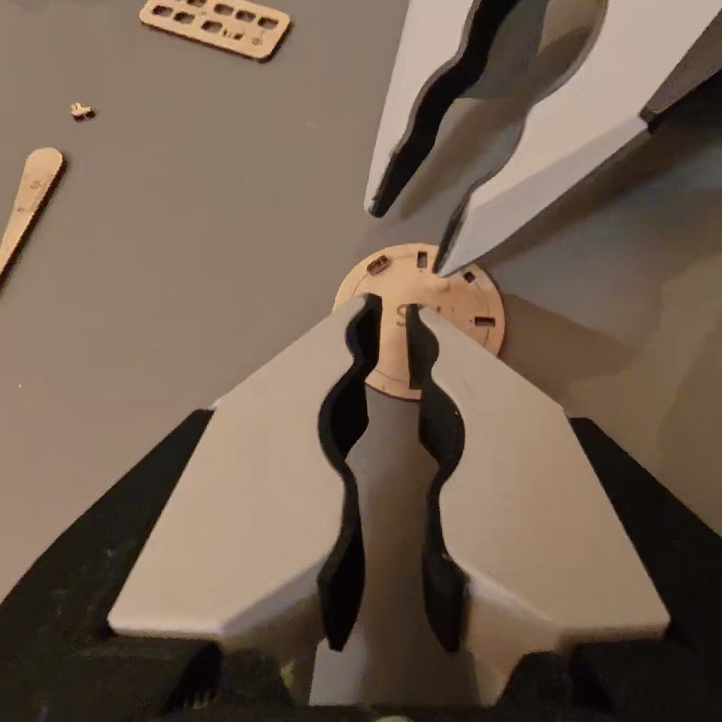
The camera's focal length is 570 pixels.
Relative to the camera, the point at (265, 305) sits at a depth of 18.1 centimetres.
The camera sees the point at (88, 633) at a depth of 6.6 centimetres.
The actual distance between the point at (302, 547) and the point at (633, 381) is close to 13.2 centimetres.
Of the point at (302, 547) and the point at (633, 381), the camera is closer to the point at (302, 547).
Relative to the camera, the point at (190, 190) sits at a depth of 19.8 centimetres.
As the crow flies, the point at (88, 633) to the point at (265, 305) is 12.5 centimetres.
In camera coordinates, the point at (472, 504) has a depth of 7.8 centimetres.
